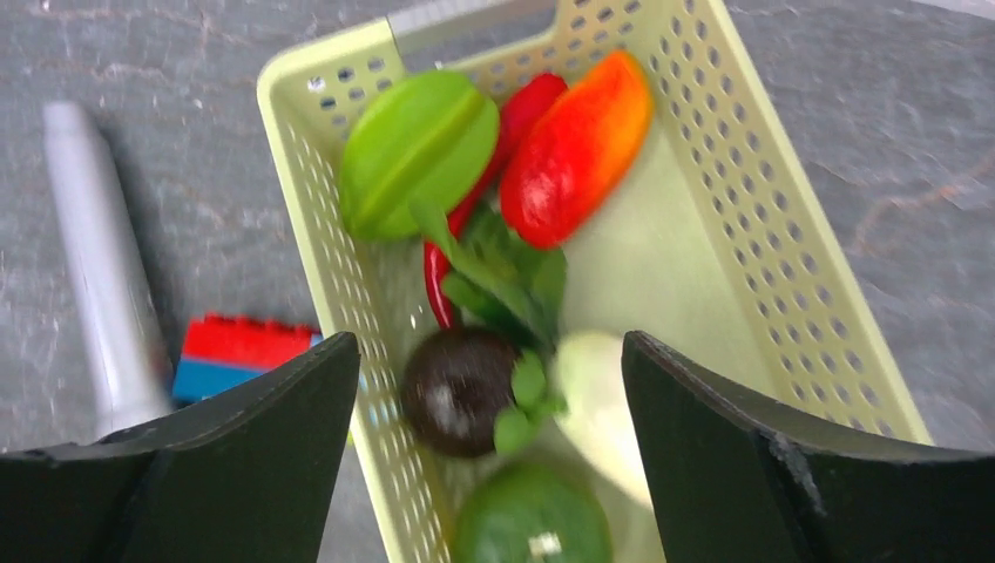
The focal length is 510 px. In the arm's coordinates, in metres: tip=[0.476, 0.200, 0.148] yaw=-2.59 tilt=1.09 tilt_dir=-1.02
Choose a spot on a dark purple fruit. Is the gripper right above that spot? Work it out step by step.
Dark purple fruit: at (461, 364)
Spot straight below the gripper: (490, 356)
Offset right in the image ≈ -0.013 m
Offset up in the image ≈ -0.004 m
Image right, in the arm's axes = (cos(yaw), sin(yaw)) = (cos(-2.59), sin(-2.59)) = (-0.852, -0.524)
Image up, in the arm's axes = (-sin(yaw), cos(yaw)) = (0.524, -0.852)
Move = offset right × image right + offset up × image up = -0.013 × (-0.852, -0.524) + (-0.004) × (0.524, -0.852) = (0.009, 0.010) m
New position = tip + move = (0.476, 0.200) + (0.009, 0.010) = (0.485, 0.210) m
Distance to move = √(0.009² + 0.010²) = 0.013 m
Lined up (within 0.02 m)? 0.013 < 0.02, so yes
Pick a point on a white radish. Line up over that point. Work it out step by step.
White radish: at (586, 370)
Spot straight below the gripper: (490, 356)
Offset right in the image ≈ 0.044 m
Offset up in the image ≈ -0.006 m
Image right, in the arm's axes = (cos(yaw), sin(yaw)) = (cos(-2.59), sin(-2.59)) = (-0.852, -0.524)
Image up, in the arm's axes = (-sin(yaw), cos(yaw)) = (0.524, -0.852)
Move = offset right × image right + offset up × image up = 0.044 × (-0.852, -0.524) + (-0.006) × (0.524, -0.852) = (-0.041, -0.018) m
New position = tip + move = (0.476, 0.200) + (-0.041, -0.018) = (0.435, 0.182) m
Distance to move = √((-0.041)² + (-0.018)²) = 0.045 m
Lined up before the move (within 0.02 m)? 0.045 ≥ 0.02, so no
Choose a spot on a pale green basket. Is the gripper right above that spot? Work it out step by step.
Pale green basket: at (706, 257)
Spot straight below the gripper: (490, 356)
Offset right in the image ≈ 0.123 m
Offset up in the image ≈ 0.059 m
Image right, in the arm's axes = (cos(yaw), sin(yaw)) = (cos(-2.59), sin(-2.59)) = (-0.852, -0.524)
Image up, in the arm's axes = (-sin(yaw), cos(yaw)) = (0.524, -0.852)
Move = offset right × image right + offset up × image up = 0.123 × (-0.852, -0.524) + 0.059 × (0.524, -0.852) = (-0.074, -0.115) m
New position = tip + move = (0.476, 0.200) + (-0.074, -0.115) = (0.402, 0.085) m
Distance to move = √((-0.074)² + (-0.115)²) = 0.137 m
Lined up (within 0.02 m)? 0.137 ≥ 0.02, so no
